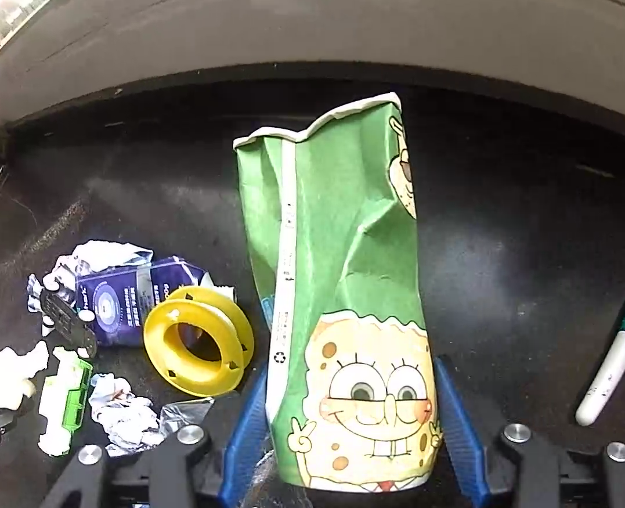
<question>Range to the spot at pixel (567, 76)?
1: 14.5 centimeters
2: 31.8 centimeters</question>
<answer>1</answer>
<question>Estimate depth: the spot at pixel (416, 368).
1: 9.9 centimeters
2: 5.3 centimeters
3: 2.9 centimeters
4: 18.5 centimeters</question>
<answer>1</answer>
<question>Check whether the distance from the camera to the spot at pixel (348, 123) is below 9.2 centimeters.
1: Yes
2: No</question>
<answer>2</answer>
